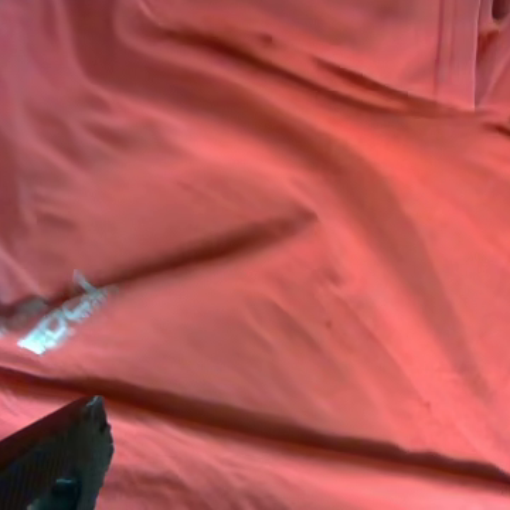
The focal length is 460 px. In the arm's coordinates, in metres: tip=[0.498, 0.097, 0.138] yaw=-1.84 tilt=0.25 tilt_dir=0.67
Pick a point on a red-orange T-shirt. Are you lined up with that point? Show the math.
Red-orange T-shirt: pixel (278, 250)
Going straight down, the gripper lands at: (373, 241)
Error right in the image ≈ -0.050 m
Error up in the image ≈ -0.009 m
Image right, in the arm's axes = (cos(yaw), sin(yaw)) = (cos(-1.84), sin(-1.84)) = (-0.266, -0.964)
Image up, in the arm's axes = (-sin(yaw), cos(yaw)) = (0.964, -0.266)
Move = error right × image right + error up × image up = -0.050 × (-0.266, -0.964) + (-0.009) × (0.964, -0.266) = (0.005, 0.051) m
Goal = tip + move = (0.498, 0.097) + (0.005, 0.051) = (0.503, 0.148) m
Distance to move = √(0.005² + 0.051²) = 0.051 m
Lined up (within 0.02 m)? 0.051 ≥ 0.02, so no
